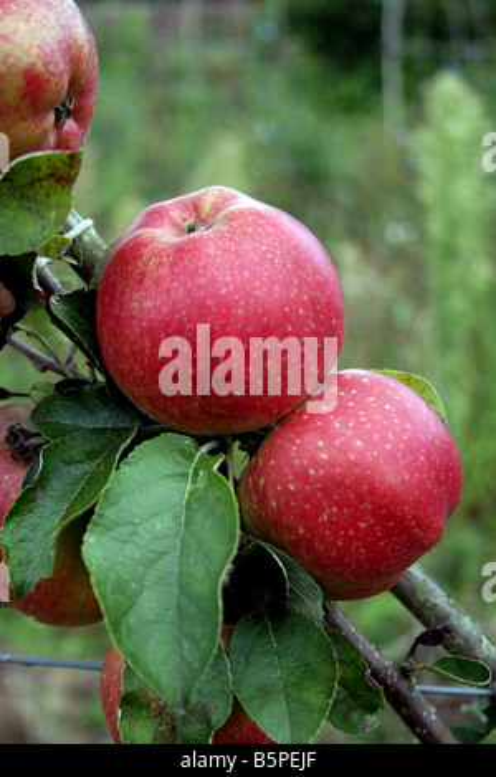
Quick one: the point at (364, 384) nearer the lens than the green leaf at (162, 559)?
no

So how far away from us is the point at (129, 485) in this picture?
15.3 in

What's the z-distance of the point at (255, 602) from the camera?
17.3 in

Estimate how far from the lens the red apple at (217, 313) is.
16.0 in

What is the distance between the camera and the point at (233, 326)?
16.0 in

